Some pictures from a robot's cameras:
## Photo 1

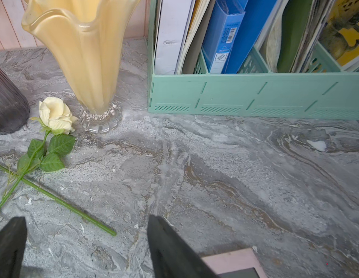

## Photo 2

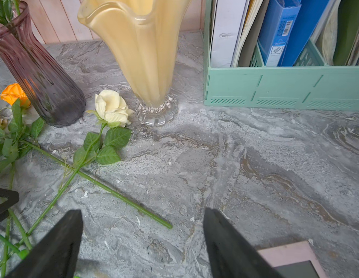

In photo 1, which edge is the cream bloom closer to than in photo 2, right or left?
Left
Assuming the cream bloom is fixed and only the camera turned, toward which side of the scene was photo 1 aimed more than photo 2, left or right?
Right
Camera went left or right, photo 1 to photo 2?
Left
